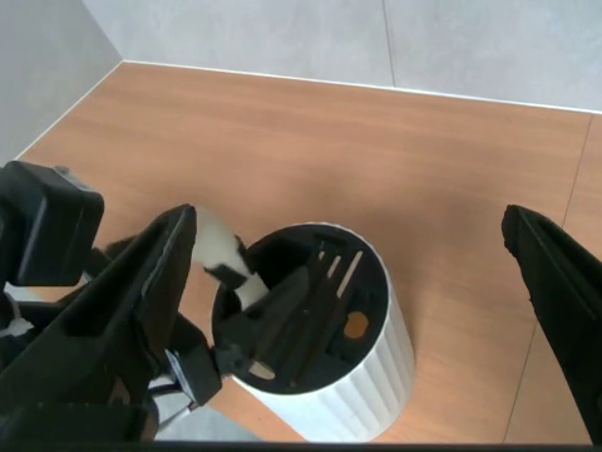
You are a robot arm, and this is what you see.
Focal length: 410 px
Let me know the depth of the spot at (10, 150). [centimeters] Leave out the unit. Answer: 98.3
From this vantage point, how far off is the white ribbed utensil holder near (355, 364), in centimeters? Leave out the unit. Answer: 29.2
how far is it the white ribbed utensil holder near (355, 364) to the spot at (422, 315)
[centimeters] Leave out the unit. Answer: 22.8
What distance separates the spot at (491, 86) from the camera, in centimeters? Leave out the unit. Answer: 60.4
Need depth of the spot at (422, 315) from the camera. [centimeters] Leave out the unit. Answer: 49.2
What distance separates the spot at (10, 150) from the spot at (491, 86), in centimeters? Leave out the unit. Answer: 103.6
